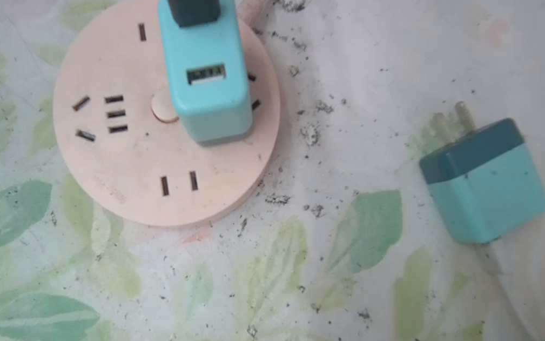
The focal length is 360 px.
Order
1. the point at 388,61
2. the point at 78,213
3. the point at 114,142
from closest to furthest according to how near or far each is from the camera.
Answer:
the point at 114,142 < the point at 78,213 < the point at 388,61

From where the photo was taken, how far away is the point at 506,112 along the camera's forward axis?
0.680ft

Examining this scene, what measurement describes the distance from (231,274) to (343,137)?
89mm

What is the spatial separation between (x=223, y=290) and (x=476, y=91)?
16.9 centimetres

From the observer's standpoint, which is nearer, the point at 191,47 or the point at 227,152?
the point at 191,47

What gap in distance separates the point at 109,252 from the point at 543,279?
0.226 m

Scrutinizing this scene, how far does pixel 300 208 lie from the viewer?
0.189 m

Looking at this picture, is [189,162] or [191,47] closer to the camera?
[191,47]

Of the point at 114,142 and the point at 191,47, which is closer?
the point at 191,47

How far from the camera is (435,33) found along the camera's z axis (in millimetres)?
210

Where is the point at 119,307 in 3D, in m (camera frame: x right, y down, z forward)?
(-0.077, 0.065, 0.173)

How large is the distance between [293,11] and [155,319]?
0.168 metres

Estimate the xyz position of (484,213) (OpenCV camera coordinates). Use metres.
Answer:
(0.096, 0.019, 0.170)

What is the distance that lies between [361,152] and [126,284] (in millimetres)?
137

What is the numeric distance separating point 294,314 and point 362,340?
1.45 inches

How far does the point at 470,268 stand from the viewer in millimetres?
192

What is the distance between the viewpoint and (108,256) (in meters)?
0.176

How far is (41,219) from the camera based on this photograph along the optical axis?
0.577 feet

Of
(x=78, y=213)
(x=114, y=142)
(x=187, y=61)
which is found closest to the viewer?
(x=187, y=61)

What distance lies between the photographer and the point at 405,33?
20.9 centimetres

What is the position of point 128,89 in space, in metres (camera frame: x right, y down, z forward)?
(-0.064, -0.033, 0.161)

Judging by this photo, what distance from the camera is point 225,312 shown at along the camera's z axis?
0.177m

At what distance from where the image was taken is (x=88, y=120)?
0.514 feet
